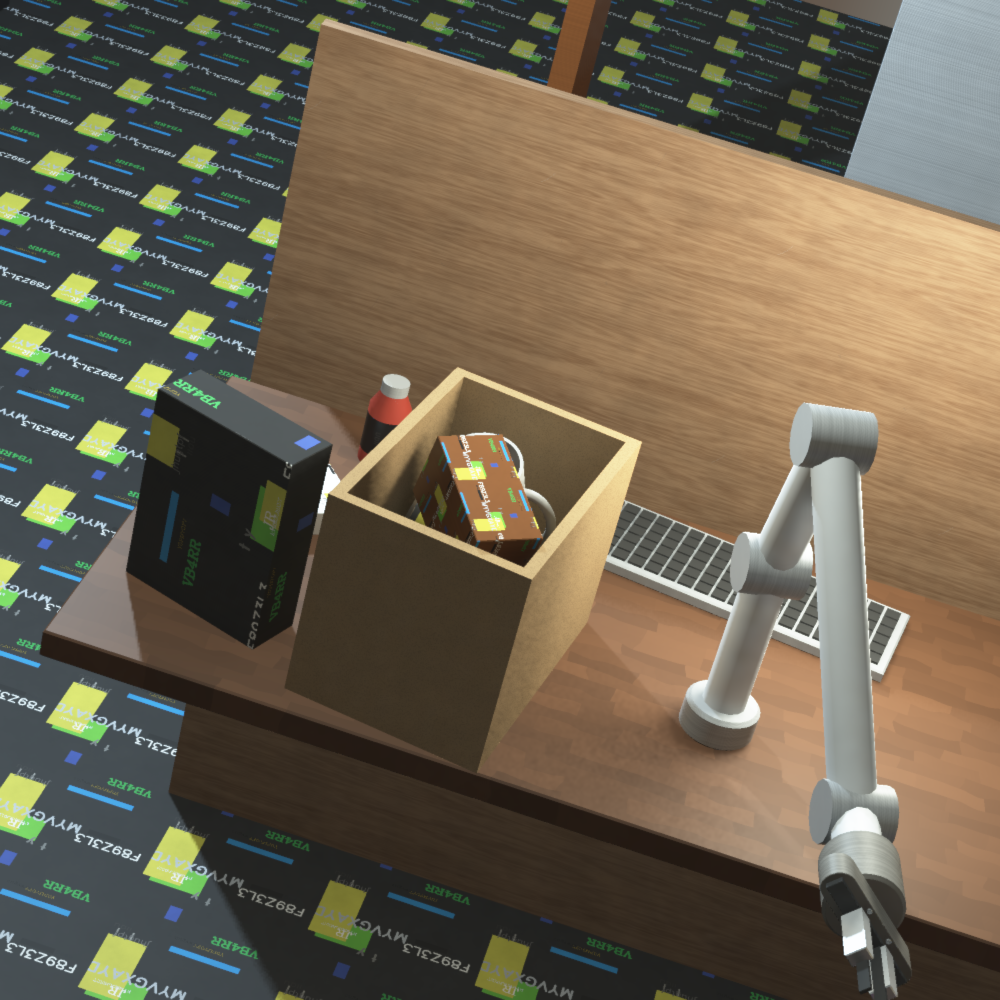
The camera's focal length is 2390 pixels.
Question: does the bottle at (385, 412) sit further than 4 m away from the lens
True or false?
Answer: false

Question: Is the box at (227, 507) nearer to the camera than the surface at (78, 408), or the other way round?
Answer: the box at (227, 507)

Question: Find the distance between the surface at (246, 535) and the camera.
Answer: 2.23 m

Question: What's the depth to the surface at (979, 714)?
Answer: 2.47 m

Question: Tell me the distance from the camera to the surface at (889, 770).
Answer: 2.35 m

Question: Range to the surface at (965, 905)?
Answer: 2.20 m

